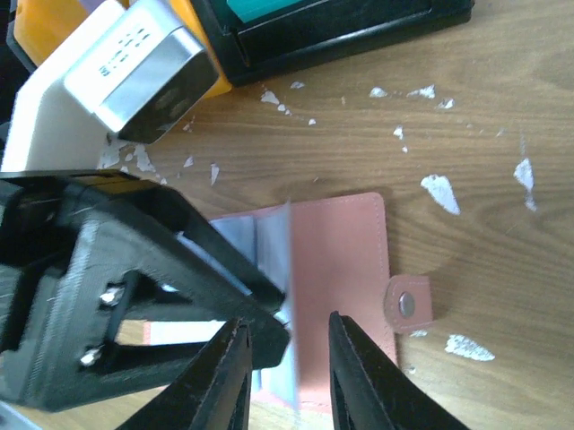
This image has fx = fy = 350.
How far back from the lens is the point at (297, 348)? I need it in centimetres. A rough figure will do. about 18 cm
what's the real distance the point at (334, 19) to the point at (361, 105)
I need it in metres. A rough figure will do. about 0.05 m
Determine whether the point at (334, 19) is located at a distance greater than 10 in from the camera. no
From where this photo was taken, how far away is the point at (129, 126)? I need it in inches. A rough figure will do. about 5 in
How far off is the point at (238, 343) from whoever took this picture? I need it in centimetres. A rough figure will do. about 8 cm
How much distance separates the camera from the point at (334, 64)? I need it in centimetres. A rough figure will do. about 20 cm
